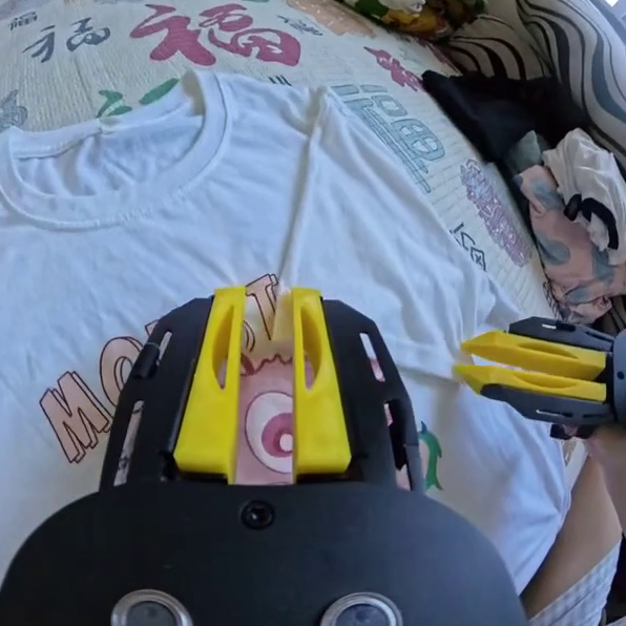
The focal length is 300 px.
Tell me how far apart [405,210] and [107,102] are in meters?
0.294

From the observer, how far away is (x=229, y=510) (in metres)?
0.048

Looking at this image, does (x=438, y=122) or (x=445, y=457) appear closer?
(x=445, y=457)

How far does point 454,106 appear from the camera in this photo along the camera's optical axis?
0.390 m

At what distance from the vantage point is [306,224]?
214 mm

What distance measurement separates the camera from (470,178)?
13.93 inches

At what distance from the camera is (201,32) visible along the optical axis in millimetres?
234

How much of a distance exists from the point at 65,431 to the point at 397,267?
265 mm

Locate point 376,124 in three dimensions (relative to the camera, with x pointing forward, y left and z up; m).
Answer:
(0.295, -0.081, 0.213)

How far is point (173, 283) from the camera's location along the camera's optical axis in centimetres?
16.5

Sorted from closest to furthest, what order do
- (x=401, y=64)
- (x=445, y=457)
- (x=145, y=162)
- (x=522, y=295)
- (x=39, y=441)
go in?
(x=39, y=441) < (x=145, y=162) < (x=445, y=457) < (x=522, y=295) < (x=401, y=64)

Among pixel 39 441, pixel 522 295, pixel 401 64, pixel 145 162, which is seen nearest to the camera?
pixel 39 441

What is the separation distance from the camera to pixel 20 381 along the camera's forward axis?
115mm

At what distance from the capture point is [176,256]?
0.169m

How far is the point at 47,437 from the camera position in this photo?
11.6 cm

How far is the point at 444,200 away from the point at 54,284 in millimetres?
372

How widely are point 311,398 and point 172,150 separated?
20.7 centimetres

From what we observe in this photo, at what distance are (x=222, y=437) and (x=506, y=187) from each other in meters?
0.543

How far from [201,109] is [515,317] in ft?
1.273

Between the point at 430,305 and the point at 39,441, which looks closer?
the point at 39,441

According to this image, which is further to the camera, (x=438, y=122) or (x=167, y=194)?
(x=438, y=122)

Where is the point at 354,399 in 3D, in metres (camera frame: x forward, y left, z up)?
(0.079, -0.012, -0.024)

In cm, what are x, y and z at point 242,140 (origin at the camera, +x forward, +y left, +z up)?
(21.0, 5.5, 14.1)
